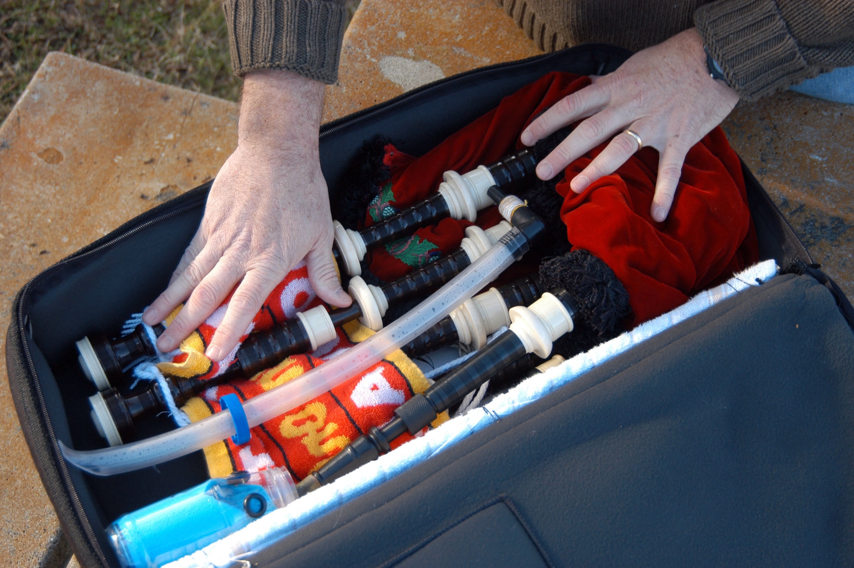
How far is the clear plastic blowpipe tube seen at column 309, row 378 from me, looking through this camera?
68.1 cm
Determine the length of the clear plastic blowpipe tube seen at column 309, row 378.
43.0 cm
